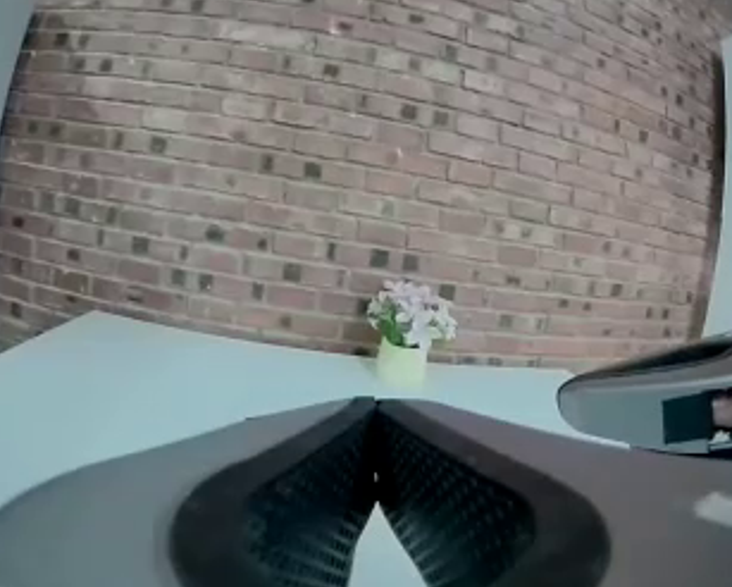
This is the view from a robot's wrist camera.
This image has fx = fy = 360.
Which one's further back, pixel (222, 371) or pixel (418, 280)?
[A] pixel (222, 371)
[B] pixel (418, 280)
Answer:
B
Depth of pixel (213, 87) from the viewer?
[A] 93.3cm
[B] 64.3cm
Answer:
B
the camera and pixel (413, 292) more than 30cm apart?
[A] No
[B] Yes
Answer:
B
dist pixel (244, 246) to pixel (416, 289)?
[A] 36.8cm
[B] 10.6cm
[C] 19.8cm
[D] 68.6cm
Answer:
A
